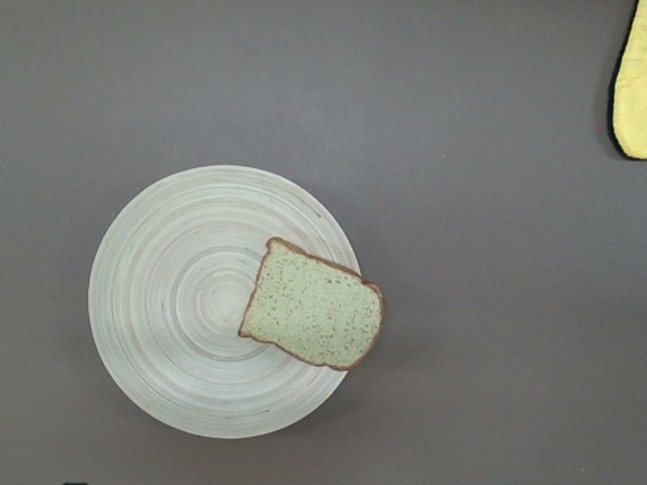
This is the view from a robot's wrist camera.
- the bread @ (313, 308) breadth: 14 cm
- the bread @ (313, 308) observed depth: 54 cm
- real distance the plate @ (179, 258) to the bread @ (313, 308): 16 cm
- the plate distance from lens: 57 cm
